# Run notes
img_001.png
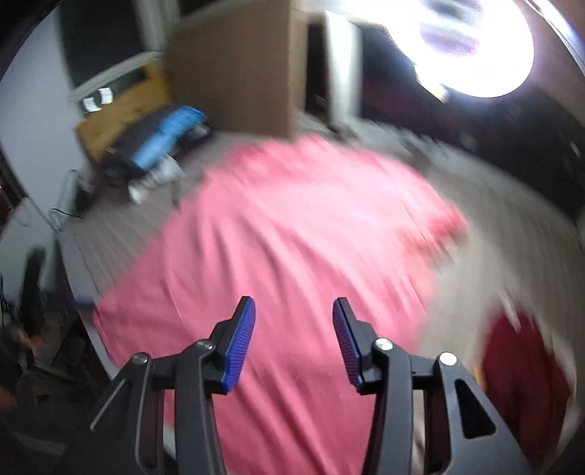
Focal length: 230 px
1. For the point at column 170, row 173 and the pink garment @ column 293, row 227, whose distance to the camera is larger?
the point at column 170, row 173
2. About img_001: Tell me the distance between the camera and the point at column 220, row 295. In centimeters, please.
approx. 27.0cm
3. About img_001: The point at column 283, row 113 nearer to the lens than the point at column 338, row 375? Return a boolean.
false
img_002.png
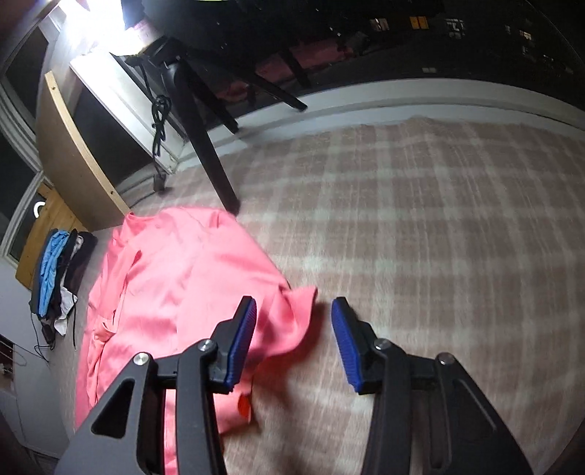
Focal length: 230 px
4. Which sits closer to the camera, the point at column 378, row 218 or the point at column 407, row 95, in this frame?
the point at column 378, row 218
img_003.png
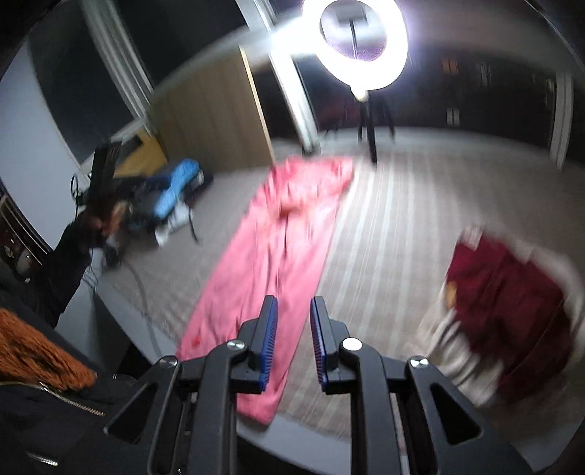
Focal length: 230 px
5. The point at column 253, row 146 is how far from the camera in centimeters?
approx. 63.2cm
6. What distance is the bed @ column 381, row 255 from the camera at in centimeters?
approx. 32.6cm
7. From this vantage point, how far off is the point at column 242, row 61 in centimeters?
approx. 45.1cm
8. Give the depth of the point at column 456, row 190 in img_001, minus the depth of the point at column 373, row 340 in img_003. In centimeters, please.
10.3cm
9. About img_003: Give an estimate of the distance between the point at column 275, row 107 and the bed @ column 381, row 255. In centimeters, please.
approx. 57.0cm
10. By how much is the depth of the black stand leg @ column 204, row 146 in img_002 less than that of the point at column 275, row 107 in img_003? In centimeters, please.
45.4cm
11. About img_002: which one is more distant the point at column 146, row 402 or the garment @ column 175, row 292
the garment @ column 175, row 292
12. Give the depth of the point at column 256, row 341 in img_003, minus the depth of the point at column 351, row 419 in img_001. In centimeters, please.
-9.7cm
